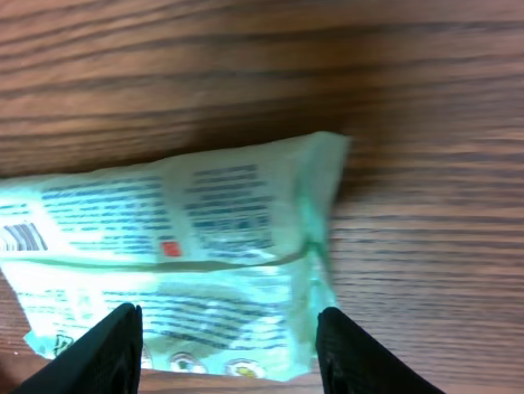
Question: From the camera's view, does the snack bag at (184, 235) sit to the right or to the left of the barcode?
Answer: right

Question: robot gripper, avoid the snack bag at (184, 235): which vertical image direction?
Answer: down

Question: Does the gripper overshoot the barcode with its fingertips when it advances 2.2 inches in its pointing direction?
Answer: Yes.

